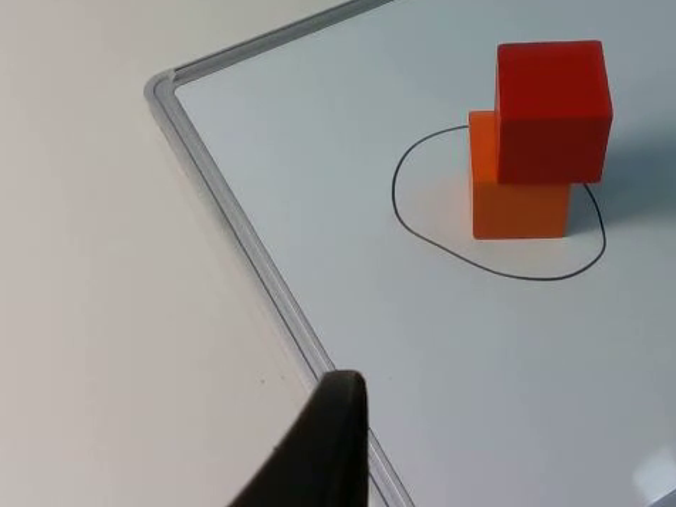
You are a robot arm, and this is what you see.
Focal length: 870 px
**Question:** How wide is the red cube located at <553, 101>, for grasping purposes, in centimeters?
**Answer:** 5.1 cm

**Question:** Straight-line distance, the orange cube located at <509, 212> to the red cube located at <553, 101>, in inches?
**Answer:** The distance is about 3.0 in.

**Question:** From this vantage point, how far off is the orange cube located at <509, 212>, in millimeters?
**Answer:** 449 mm.

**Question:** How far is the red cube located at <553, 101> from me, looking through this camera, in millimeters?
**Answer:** Roughly 396 mm.

